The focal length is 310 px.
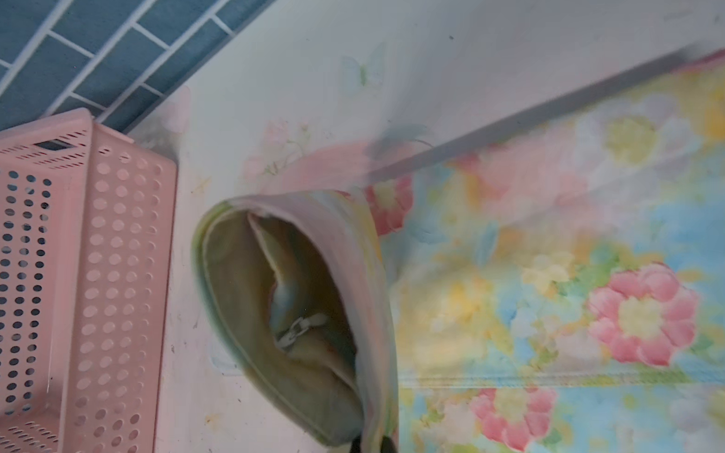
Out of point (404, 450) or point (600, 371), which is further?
point (404, 450)

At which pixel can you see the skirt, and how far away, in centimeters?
[612, 305], 14.3 centimeters

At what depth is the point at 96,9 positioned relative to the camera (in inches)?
12.37

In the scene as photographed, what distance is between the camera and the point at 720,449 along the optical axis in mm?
119

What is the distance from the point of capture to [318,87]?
288mm

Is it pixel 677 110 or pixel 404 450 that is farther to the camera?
pixel 404 450

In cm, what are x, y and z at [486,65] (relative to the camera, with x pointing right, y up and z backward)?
(8.7, 10.3, -22.9)

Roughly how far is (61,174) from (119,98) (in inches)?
4.73

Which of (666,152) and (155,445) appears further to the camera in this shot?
(155,445)

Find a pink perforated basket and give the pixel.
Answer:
(72,305)

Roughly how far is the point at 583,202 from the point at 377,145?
0.488ft

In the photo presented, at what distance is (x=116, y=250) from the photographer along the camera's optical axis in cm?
30.2

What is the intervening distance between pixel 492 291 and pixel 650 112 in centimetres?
10.5

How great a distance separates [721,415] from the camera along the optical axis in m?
0.121

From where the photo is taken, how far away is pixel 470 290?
0.172 meters

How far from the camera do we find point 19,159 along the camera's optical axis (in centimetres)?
36.2

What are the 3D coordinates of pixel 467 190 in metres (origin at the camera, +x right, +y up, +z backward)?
(0.061, 0.018, -0.183)

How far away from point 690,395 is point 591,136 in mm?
120

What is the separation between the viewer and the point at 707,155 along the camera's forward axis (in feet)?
0.442
